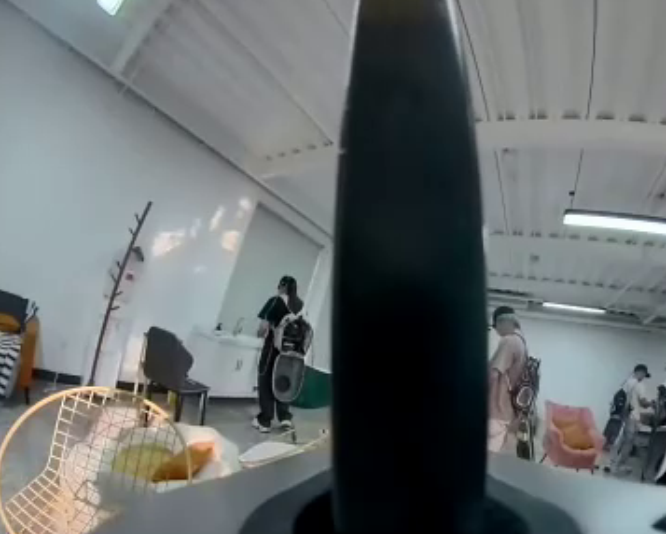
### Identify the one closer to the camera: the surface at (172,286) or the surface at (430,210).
surface at (430,210)

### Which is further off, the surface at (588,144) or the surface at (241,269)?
surface at (241,269)

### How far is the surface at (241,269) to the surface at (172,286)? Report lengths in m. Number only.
0.97

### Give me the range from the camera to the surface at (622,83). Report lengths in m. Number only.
1.07

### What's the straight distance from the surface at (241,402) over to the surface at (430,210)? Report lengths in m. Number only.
3.90

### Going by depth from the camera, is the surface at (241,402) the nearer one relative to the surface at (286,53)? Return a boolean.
False

